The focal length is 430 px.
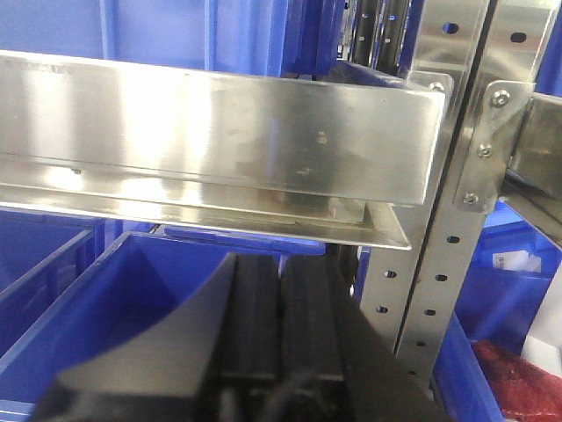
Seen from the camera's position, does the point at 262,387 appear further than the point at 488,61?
No

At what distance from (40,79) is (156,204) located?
10.0cm

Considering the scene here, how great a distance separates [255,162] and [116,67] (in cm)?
9.5

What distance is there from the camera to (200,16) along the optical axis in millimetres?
246

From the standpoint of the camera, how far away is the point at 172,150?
10.20 inches

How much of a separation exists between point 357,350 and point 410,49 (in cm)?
32.4

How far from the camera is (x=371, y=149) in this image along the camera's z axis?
0.253 m

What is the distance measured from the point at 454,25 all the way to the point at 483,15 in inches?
0.85

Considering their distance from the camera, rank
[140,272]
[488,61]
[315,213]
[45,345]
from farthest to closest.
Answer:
[140,272] > [45,345] > [488,61] > [315,213]

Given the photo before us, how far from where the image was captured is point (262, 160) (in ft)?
0.847

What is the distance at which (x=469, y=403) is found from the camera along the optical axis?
614 millimetres

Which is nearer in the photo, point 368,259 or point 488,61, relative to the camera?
point 488,61

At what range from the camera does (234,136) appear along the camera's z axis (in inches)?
9.98

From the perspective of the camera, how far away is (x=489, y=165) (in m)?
0.394

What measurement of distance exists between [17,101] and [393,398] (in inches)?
10.54

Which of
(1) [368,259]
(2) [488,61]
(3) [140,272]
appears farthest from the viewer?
(3) [140,272]

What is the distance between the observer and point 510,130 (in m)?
0.377

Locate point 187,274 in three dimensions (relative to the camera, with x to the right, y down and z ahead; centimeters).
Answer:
(-17.0, 17.0, 88.9)

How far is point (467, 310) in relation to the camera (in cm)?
88.3

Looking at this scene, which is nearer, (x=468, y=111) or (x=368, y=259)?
(x=468, y=111)

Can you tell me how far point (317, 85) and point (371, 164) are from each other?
5.6cm

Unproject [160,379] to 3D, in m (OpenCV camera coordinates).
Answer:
(-0.015, 0.026, 0.061)

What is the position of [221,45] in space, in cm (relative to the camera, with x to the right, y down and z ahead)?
(-2.8, -8.5, 25.3)
